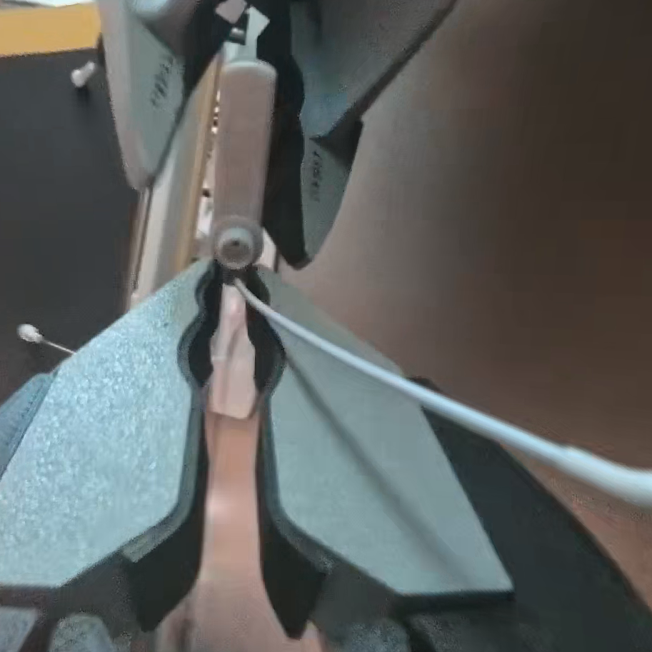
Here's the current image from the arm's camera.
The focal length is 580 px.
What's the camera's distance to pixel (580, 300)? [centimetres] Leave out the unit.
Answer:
15
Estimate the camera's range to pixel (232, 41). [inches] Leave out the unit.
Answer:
12
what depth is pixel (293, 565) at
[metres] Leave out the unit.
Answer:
0.07
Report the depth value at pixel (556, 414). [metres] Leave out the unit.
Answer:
0.15
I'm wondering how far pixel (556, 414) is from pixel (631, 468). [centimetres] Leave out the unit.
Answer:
2
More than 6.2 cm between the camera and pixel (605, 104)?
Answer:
Yes.
